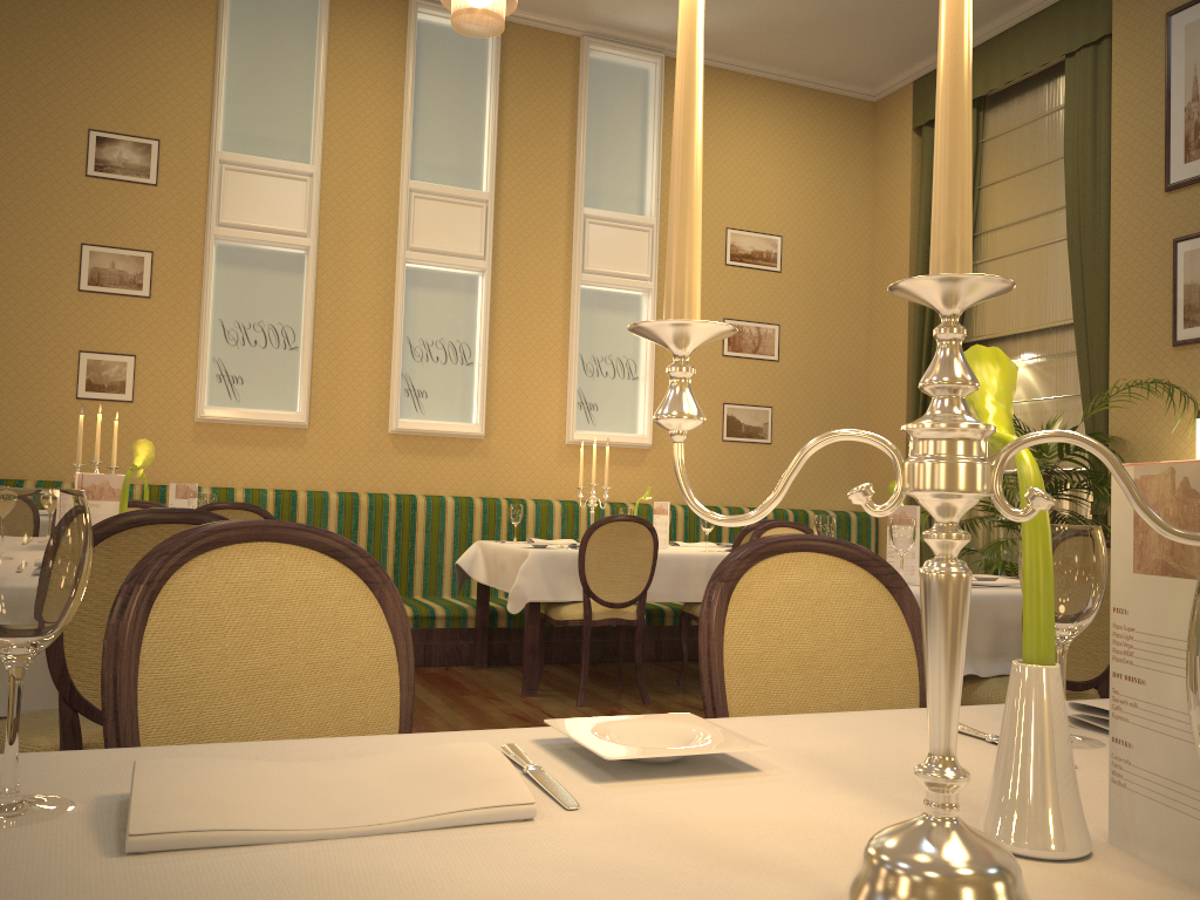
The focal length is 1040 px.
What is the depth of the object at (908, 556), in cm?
377.3
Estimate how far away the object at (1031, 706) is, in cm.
79.4
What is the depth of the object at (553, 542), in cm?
620.4
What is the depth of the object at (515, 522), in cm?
617.7
